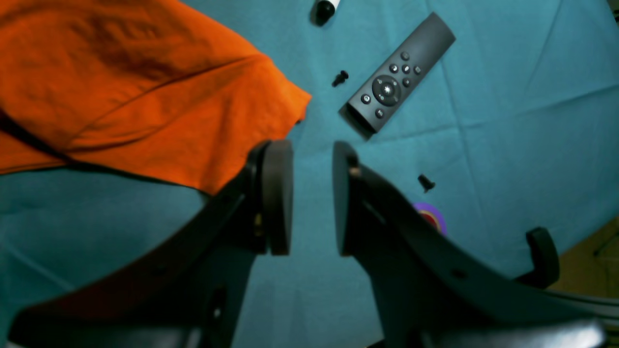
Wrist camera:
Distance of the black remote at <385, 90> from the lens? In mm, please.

About 245 mm from the camera.

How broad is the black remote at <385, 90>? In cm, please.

Best guess: 4 cm.

